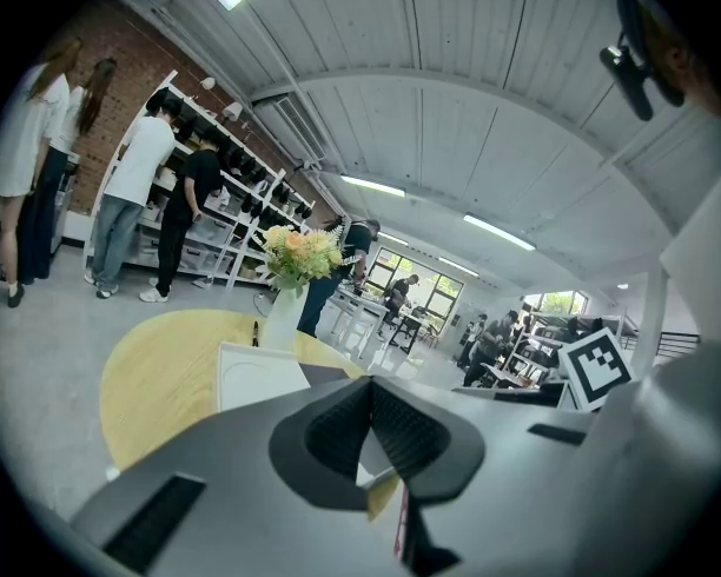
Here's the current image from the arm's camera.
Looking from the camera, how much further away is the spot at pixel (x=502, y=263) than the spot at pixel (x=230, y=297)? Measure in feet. It's 4.5 feet deeper.
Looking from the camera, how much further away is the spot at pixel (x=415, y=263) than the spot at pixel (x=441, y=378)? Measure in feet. It's 6.2 feet deeper.
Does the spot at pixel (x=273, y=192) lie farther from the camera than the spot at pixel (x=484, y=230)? no
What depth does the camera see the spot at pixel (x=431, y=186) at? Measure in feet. Roughly 8.4 feet from the viewpoint.
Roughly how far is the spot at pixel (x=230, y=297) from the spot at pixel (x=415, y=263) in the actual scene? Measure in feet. Approximately 14.1 feet.
